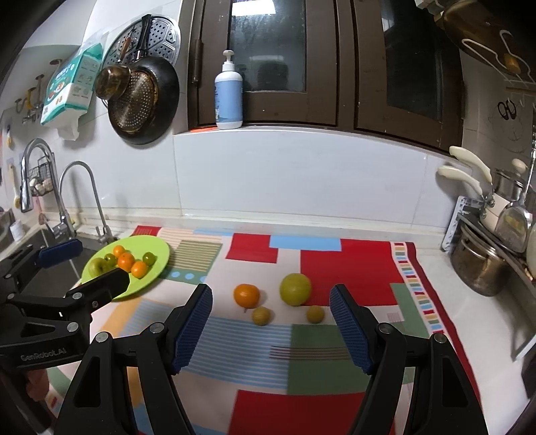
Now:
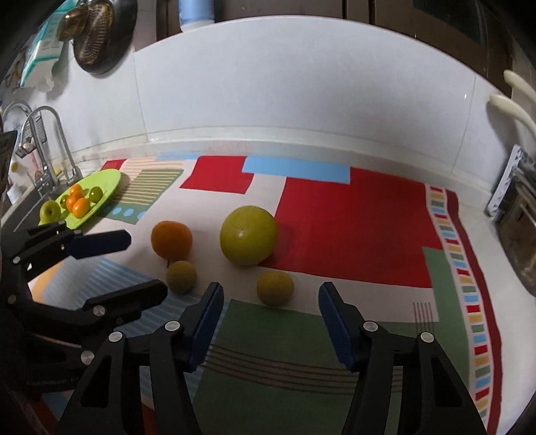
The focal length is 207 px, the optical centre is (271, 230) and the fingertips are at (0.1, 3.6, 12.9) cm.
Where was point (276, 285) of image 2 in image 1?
[316, 313]
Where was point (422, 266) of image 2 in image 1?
[391, 293]
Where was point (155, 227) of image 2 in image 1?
[236, 289]
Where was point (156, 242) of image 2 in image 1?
[238, 298]
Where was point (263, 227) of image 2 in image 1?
[307, 284]
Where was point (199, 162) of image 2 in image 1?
[235, 238]
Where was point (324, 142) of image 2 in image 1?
[322, 223]
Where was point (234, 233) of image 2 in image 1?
[290, 289]
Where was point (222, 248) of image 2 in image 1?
[282, 298]
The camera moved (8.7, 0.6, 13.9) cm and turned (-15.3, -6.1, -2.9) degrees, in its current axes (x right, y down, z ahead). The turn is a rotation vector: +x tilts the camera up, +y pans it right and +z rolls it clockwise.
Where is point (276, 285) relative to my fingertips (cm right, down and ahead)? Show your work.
In image 1: (316, 313)
Lens distortion: too large to triangulate
Estimated depth ≈ 14.1 cm
Right of the camera ≈ 0.4 cm
Down from the camera ≈ 3.9 cm
Offset = (right, down, depth) − fingertips = (0.4, 3.9, 14.1) − (0.1, 3.6, 12.9) = (0.3, 0.3, 1.2) cm
Between the fingers? maybe
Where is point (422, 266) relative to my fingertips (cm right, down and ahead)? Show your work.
In image 1: (391, 293)
Lens distortion: too large to triangulate
Estimated depth ≈ 17.1 cm
Right of the camera ≈ 15.8 cm
Down from the camera ≈ 3.7 cm
Offset = (right, down, depth) − fingertips = (15.8, 3.7, 17.1) − (0.1, 3.6, 12.9) = (15.7, 0.1, 4.2) cm
Between the fingers? no
